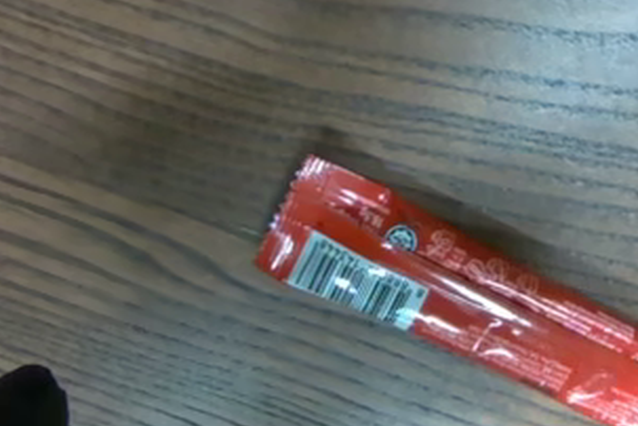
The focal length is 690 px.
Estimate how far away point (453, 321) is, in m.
0.17
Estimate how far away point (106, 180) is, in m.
0.17
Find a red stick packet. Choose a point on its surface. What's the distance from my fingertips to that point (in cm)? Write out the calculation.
Where the fingertips would meet: at (410, 406), depth ≈ 9.5 cm
Red stick packet: at (327, 256), depth ≈ 16.9 cm
Ahead = object depth - fingertip depth = 16.9 - 9.5 = 7.4 cm
Right of the fingertips ≈ -2.1 cm
Down from the fingertips ≈ -1.1 cm
Straight-line distance = √(ahead² + right² + down²) = √(7.4² + (-2.1)² + (-1.1)²) = 7.8 cm
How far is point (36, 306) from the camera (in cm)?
18.0
